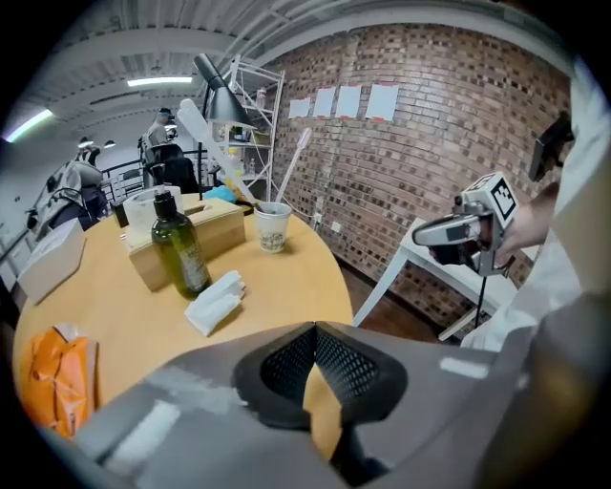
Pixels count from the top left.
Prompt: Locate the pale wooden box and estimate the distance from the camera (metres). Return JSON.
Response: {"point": [215, 234], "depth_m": 0.25}

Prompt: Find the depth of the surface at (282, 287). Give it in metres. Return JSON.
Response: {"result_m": 0.24}

